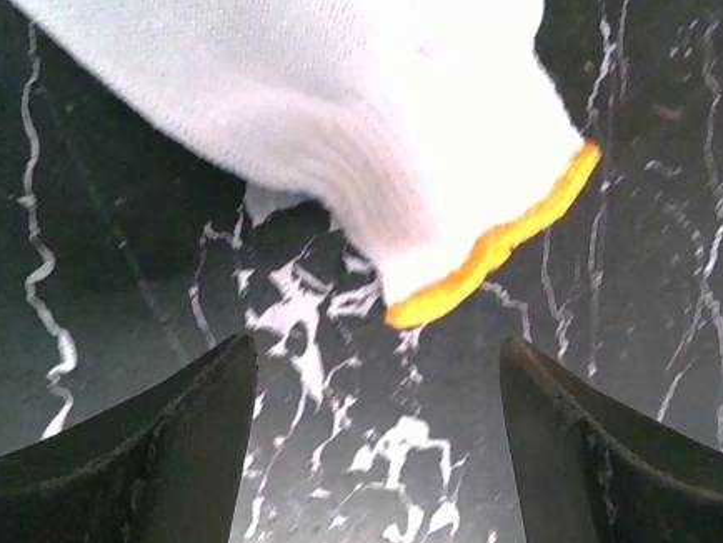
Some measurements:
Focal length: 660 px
the glove near x=320, y=25 ahead of fingertips along the gripper's axis ... 6.8 centimetres
the glove near x=320, y=25 left-right offset from the fingertips ... 1.5 centimetres to the left
